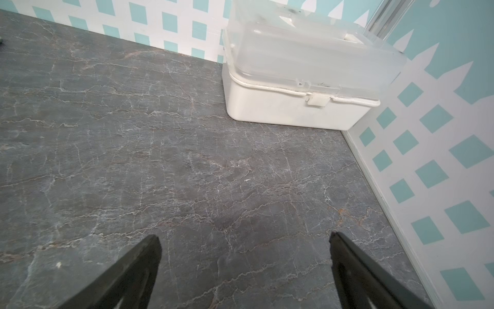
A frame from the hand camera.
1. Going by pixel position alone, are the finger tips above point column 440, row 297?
Yes.
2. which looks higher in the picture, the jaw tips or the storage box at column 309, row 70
In the picture, the storage box at column 309, row 70 appears higher than the jaw tips.
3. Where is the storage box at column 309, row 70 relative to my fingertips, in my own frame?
To get to the storage box: 8.8 cm right, 7.3 cm up and 19.5 cm forward.
